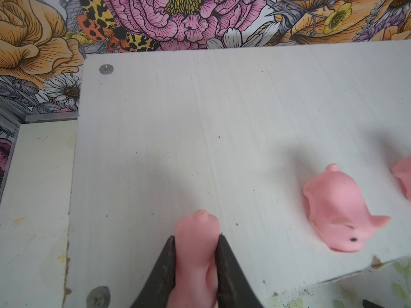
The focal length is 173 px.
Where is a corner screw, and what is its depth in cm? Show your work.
Location: (98, 294)
Edge pixels: (87, 297), (110, 297)
Span in pixels = 110 − 87 = 23 px
Physical span ≈ 1.2 cm
Distance from the camera = focal length × physical span / span in pixels = 173 × 1.2 / 23 = 9.0 cm
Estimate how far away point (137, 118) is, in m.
0.140
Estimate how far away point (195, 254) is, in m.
0.081
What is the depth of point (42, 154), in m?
0.463
